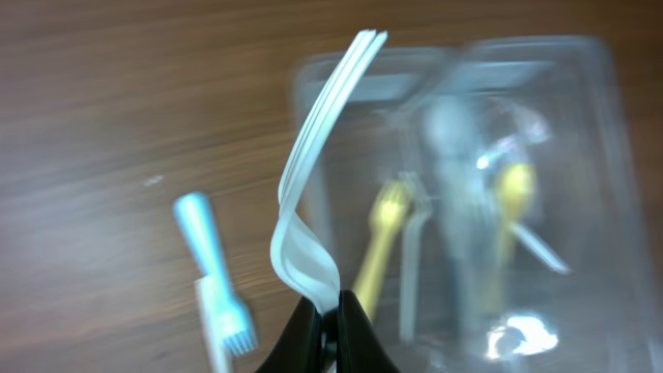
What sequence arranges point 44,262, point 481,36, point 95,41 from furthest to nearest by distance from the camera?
1. point 481,36
2. point 95,41
3. point 44,262

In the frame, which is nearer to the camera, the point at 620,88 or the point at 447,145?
the point at 447,145

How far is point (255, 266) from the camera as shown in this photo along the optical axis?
0.321 m

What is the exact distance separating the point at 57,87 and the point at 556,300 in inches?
21.80

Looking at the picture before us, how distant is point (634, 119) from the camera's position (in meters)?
0.412

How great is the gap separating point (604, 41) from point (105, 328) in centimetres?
63.5

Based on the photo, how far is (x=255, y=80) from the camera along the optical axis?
33.8 cm

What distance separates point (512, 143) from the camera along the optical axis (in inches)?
14.96

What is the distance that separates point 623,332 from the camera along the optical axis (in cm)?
38.1

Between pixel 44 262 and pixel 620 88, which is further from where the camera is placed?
pixel 620 88

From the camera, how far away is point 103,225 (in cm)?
30.3

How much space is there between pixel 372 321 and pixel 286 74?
265mm

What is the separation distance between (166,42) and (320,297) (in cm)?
33.5

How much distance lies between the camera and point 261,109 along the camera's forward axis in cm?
33.7

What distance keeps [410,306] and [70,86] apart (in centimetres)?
39.0

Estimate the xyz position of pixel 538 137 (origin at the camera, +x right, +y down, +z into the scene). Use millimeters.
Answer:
(239, -58, 387)

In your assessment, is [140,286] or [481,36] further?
[481,36]

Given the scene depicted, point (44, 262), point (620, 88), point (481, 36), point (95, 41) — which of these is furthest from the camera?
point (620, 88)

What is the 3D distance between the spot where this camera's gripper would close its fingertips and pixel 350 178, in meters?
0.254

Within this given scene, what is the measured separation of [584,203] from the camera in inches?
15.30

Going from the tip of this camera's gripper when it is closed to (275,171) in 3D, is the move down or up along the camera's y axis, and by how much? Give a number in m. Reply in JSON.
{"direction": "up", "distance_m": 0.049}

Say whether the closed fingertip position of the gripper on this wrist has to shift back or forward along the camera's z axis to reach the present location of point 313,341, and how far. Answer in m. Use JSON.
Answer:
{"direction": "back", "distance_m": 0.028}

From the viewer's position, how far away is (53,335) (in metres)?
0.288

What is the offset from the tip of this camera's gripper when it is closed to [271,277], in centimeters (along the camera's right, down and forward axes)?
(-5.7, 5.3, 22.7)

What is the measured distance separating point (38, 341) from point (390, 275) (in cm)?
31.8

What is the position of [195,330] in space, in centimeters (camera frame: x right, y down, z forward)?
(-12.6, 13.1, 30.7)

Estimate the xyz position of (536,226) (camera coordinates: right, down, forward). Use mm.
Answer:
(229, 44, 375)
